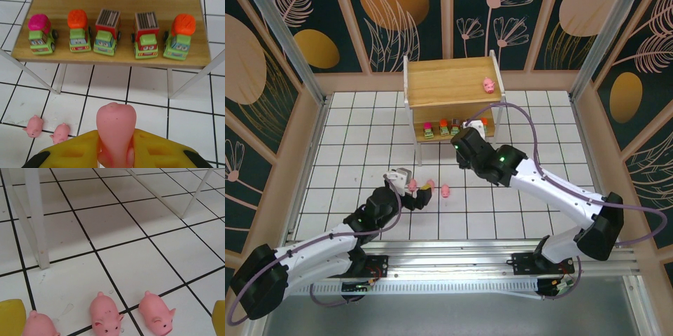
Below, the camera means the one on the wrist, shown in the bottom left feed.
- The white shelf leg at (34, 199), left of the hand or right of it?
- left
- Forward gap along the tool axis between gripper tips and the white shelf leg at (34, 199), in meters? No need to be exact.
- 0.11 m
